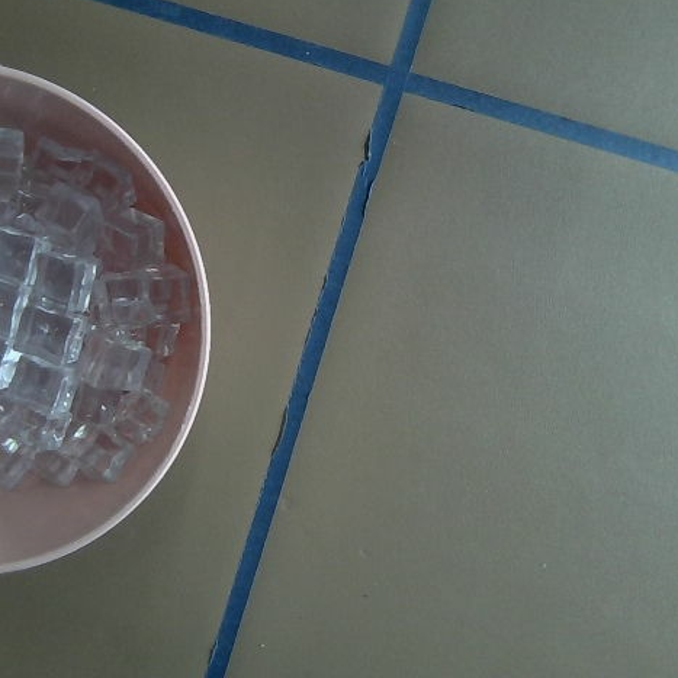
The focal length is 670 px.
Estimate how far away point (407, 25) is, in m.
0.341
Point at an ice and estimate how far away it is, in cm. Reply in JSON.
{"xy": [48, 336], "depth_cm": 30.3}
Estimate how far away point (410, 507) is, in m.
0.360
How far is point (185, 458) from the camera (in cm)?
36.1
